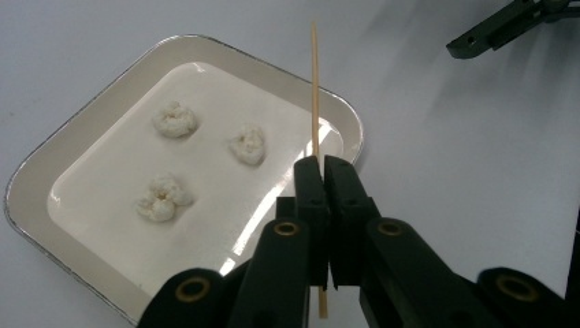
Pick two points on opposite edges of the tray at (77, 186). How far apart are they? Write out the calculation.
True size ≈ 15.1 cm
Opposite edges: (79, 281), (257, 59)
Size in the image = √((257 − 79)² + (281 − 59)²) = 285 px
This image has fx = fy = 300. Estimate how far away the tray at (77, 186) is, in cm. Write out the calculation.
Depth = focal length × true size / size in the image = 300 × 15.1 / 285 = 15.9 cm
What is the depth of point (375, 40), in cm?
22.4
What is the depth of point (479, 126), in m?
0.188
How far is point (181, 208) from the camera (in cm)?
16.2
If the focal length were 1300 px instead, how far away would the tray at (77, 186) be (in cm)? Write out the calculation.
Depth = focal length × true size / size in the image = 1300 × 15.1 / 285 = 68.9 cm
